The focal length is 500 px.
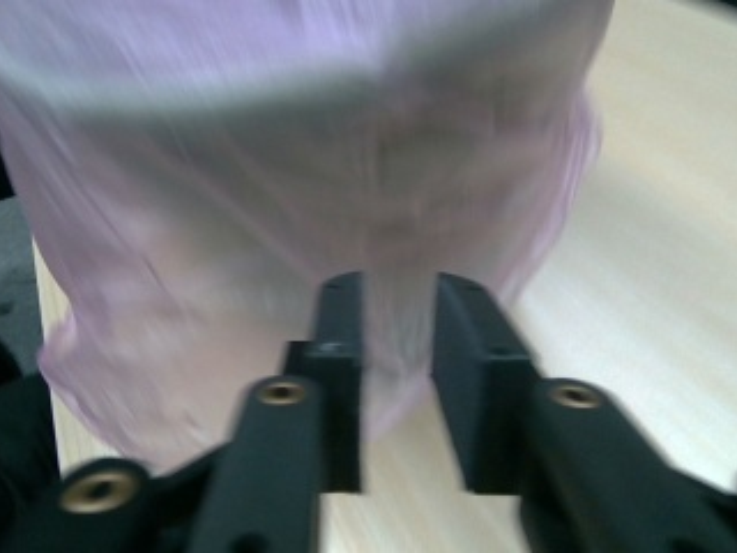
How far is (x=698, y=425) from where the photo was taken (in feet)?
0.794

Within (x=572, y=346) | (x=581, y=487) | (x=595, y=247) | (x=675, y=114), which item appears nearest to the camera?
(x=581, y=487)

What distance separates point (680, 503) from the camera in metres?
0.052

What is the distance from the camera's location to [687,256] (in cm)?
29.8

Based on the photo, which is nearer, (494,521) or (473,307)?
(473,307)

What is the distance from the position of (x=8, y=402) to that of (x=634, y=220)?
50.5cm

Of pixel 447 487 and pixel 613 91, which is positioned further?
pixel 613 91

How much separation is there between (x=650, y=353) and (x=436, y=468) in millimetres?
128

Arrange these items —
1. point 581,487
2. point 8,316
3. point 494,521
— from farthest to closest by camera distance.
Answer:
point 8,316 > point 494,521 > point 581,487

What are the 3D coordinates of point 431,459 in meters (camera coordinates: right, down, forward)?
(0.031, 0.091, 0.248)

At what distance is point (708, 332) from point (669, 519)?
0.869 feet

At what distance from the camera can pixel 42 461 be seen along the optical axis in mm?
382

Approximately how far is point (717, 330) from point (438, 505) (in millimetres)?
173

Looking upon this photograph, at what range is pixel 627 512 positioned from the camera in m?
0.050

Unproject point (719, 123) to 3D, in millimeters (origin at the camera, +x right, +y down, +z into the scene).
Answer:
(247, -108, 360)

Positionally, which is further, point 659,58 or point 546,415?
point 659,58

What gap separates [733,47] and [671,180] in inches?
6.68

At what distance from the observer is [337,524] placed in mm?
235

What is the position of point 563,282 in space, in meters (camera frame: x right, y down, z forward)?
(0.115, 0.003, 0.299)

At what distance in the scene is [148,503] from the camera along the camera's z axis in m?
0.056

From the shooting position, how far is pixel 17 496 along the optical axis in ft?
1.171

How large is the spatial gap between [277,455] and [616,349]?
0.255 meters

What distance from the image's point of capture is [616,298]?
0.946ft
